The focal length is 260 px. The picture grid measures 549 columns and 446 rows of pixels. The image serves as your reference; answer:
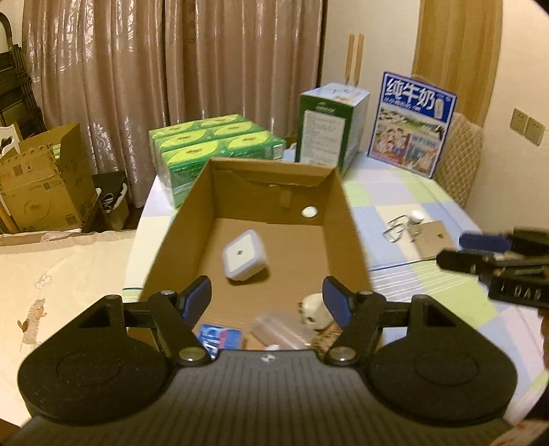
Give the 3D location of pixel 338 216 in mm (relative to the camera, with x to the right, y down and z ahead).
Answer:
(103, -2, 370)

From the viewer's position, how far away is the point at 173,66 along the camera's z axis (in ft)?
3.622

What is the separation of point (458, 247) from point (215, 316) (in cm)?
51.5

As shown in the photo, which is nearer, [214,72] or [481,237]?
[481,237]

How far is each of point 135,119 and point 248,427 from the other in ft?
5.334

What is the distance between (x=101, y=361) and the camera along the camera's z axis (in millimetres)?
48

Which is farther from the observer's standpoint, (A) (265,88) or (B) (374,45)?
(A) (265,88)

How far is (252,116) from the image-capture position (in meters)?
1.437

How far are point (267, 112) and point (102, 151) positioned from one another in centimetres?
109.1

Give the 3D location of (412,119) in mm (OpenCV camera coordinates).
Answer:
(413, -283, 617)

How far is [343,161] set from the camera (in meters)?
0.566

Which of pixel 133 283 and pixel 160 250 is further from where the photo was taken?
pixel 133 283

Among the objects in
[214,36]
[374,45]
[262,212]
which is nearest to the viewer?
[262,212]

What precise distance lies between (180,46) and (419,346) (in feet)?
4.765

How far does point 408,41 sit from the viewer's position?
593 millimetres

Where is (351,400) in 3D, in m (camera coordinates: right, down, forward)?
(0.018, 0.039, 0.043)

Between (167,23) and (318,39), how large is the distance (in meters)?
0.834

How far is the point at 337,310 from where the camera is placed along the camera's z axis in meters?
0.115

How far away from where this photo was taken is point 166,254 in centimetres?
26.0

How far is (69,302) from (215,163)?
0.630 m

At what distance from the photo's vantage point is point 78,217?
856mm

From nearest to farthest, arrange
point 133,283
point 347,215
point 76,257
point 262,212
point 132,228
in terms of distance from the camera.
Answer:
point 347,215
point 133,283
point 262,212
point 76,257
point 132,228

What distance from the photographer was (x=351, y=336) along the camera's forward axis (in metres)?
0.068
